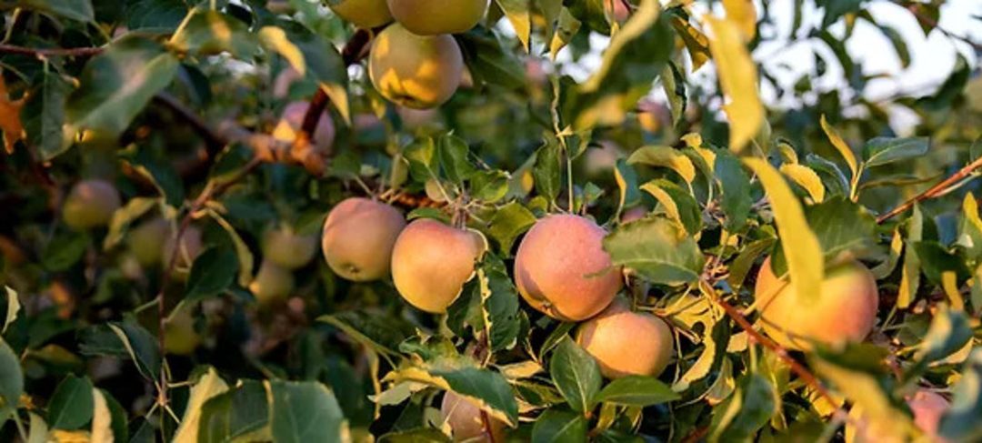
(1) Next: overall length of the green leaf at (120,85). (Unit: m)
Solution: 0.074 meters
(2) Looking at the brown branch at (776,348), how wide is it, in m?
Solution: 0.005 meters
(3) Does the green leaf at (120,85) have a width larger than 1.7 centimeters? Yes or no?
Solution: yes
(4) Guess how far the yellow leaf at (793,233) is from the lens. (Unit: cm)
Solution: 87.1 centimeters
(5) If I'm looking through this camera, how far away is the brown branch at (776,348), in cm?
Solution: 97.6 centimeters
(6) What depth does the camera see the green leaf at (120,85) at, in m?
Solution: 0.937 meters
